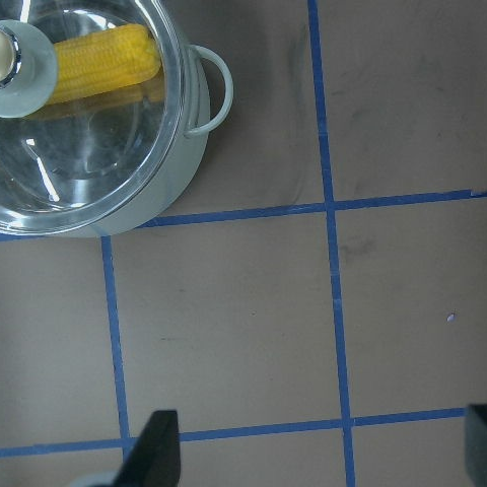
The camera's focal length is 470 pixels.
Which way to the lid at pixel [48, 171] from the tool tip, left or right?
Left for the lid at pixel [48, 171].
Self-check: in my camera frame, up or down to aim at the lid at pixel [48, 171]?
Up, in its own frame.
How far does the hand have to reach forward to get level with the lid at pixel [48, 171]?
Roughly 11.8 in ahead of the tips.
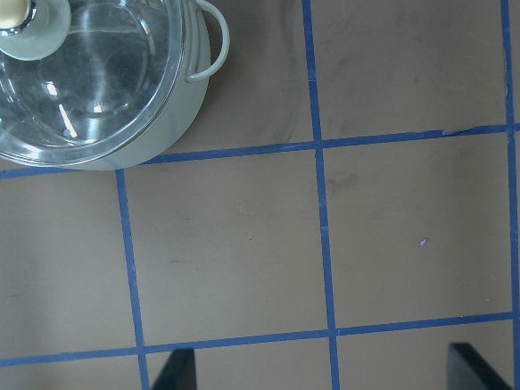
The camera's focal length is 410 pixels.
Which way to the lid at pixel [74, 103] from the tool tip, left or right?
Left for the lid at pixel [74, 103].
Self-check: in my camera frame, up or down to aim at the lid at pixel [74, 103]?
Up, in its own frame.
How far does the hand have to reach forward to get level with the lid at pixel [74, 103]?
Roughly 11.6 in ahead of the tips.
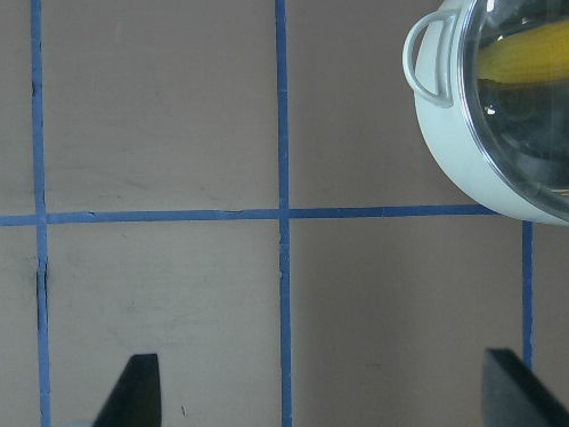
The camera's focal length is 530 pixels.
Which way to the lid from the tool tip, left or right?
Right for the lid.
Self-check: in my camera frame, up or down to aim at the lid?
Up, in its own frame.
How far does the hand have to reach forward to get level with the lid?
Roughly 11.2 in ahead of the tips.
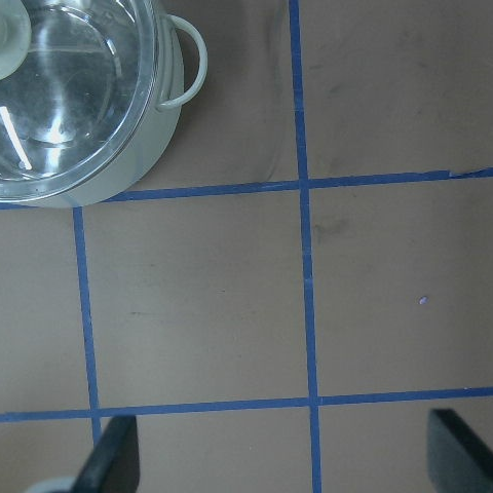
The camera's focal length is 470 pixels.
Which way to the lid at pixel [21, 138] from the tool tip, left or right?
Left for the lid at pixel [21, 138].
Self-check: in my camera frame, up or down to aim at the lid at pixel [21, 138]?
Up, in its own frame.
How far does the hand have to reach forward to get level with the lid at pixel [21, 138]?
Roughly 11.0 in ahead of the tips.
